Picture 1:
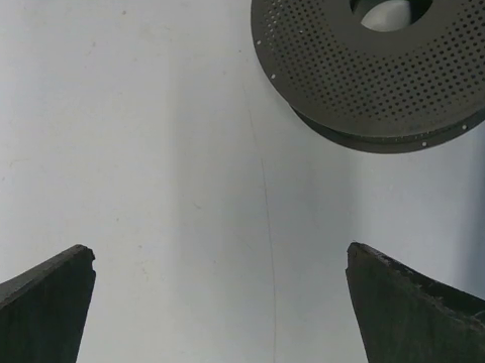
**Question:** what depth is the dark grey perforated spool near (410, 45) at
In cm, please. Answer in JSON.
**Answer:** {"result_cm": 29.3}

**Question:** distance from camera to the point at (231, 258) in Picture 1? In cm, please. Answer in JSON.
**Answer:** {"result_cm": 38.5}

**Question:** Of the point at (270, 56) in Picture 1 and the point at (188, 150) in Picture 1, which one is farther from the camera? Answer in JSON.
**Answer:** {"result": "point at (188, 150) in Picture 1"}

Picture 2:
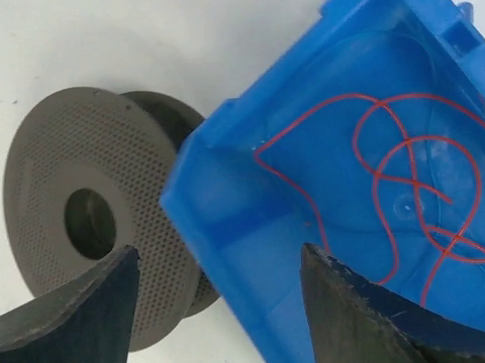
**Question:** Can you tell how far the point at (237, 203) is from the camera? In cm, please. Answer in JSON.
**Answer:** {"result_cm": 25.9}

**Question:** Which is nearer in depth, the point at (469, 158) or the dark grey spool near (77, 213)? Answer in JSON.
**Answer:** {"result": "point at (469, 158)"}

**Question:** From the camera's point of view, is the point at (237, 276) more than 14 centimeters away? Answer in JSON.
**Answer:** {"result": true}

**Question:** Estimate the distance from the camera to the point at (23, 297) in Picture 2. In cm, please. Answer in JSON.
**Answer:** {"result_cm": 47.1}

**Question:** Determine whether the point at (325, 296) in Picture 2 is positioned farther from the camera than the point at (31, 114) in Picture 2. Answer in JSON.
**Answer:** {"result": false}

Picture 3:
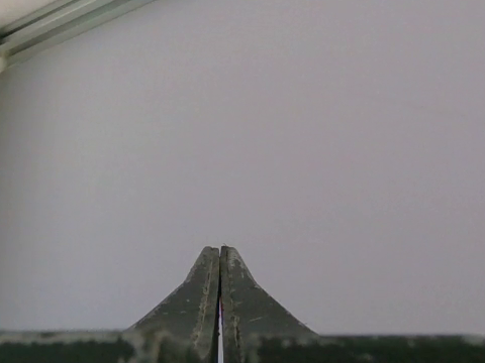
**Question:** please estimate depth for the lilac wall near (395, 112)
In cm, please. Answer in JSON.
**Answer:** {"result_cm": 31.1}

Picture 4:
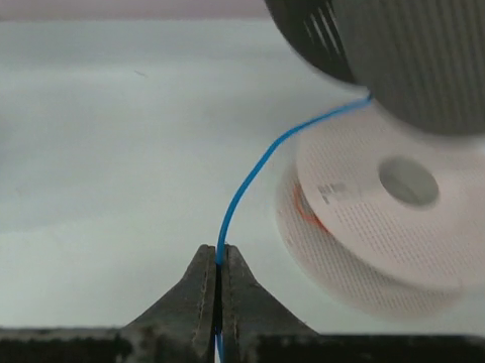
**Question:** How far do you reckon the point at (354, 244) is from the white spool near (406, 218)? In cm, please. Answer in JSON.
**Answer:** {"result_cm": 5.7}

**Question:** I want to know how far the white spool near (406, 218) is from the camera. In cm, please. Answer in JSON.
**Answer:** {"result_cm": 35.0}

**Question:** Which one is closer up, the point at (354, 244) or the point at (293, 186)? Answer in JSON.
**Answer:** {"result": "point at (354, 244)"}

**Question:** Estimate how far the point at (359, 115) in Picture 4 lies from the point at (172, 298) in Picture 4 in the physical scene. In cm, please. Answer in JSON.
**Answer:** {"result_cm": 35.4}

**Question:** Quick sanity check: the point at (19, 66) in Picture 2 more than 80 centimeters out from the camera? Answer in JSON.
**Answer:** {"result": false}

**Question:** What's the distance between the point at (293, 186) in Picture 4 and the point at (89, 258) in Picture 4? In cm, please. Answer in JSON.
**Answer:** {"result_cm": 20.3}

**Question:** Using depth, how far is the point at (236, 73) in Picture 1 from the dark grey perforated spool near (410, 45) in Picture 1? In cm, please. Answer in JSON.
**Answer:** {"result_cm": 16.2}

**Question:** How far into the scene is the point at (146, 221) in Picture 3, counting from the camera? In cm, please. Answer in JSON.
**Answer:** {"result_cm": 35.2}

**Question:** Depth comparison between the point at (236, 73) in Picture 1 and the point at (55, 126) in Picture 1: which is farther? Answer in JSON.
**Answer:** {"result": "point at (55, 126) in Picture 1"}

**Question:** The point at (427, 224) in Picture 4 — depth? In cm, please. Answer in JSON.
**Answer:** {"result_cm": 35.0}

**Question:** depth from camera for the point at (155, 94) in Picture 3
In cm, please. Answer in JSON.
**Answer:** {"result_cm": 40.5}

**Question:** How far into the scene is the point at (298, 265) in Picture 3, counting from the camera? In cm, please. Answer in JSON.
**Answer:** {"result_cm": 29.2}

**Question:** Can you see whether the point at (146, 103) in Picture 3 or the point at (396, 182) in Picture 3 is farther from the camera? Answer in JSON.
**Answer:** {"result": "point at (146, 103) in Picture 3"}

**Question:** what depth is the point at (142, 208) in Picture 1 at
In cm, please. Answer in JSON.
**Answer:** {"result_cm": 42.1}

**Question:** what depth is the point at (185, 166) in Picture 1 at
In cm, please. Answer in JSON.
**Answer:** {"result_cm": 41.2}

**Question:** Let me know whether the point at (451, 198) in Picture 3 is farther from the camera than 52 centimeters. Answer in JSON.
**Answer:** {"result": false}

